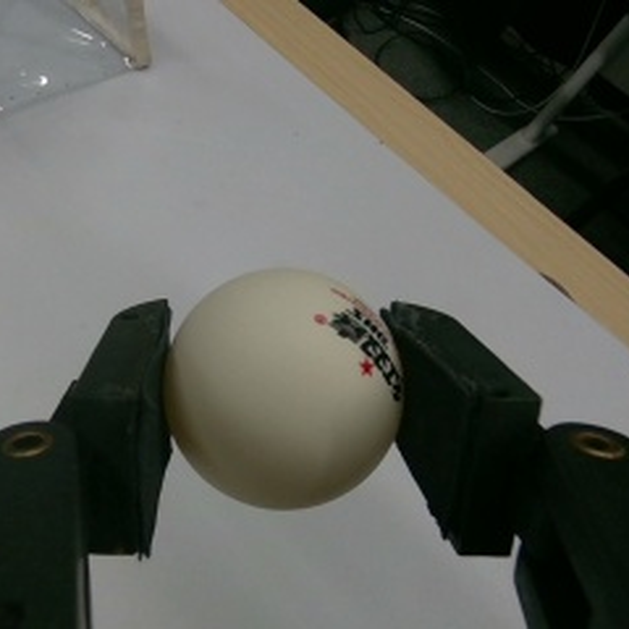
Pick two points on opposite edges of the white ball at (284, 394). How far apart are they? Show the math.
True span ≈ 3.6 cm
Edge pixels: (284, 271), (284, 509)
Span in pixels = 509 − 271 = 238 px
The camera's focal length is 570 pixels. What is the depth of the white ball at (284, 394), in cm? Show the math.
Depth = focal length × true span / span in pixels = 570 × 3.6 / 238 = 8.6 cm
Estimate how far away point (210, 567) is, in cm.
21.5
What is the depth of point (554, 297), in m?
0.332
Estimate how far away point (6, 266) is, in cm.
25.7
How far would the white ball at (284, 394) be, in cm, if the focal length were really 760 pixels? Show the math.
Depth = focal length × true span / span in pixels = 760 × 3.6 / 238 = 11.5 cm
